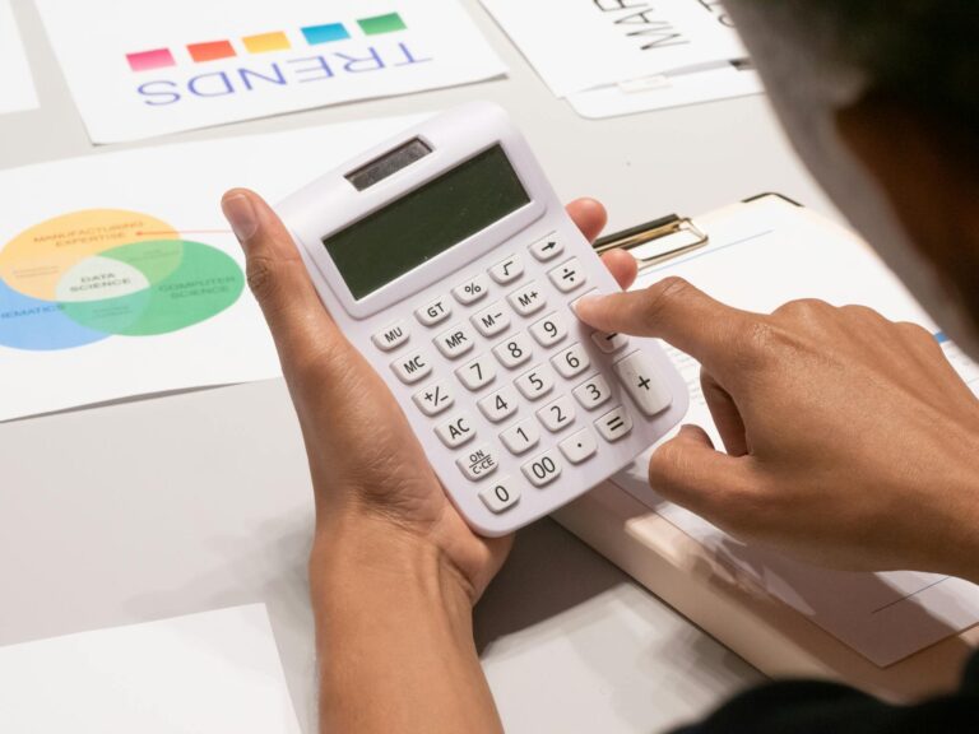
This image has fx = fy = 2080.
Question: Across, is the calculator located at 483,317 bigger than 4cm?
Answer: Yes.

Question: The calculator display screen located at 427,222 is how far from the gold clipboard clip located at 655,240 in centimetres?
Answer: 11.8cm or so.

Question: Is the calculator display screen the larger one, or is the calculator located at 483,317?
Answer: The calculator is the bigger object.

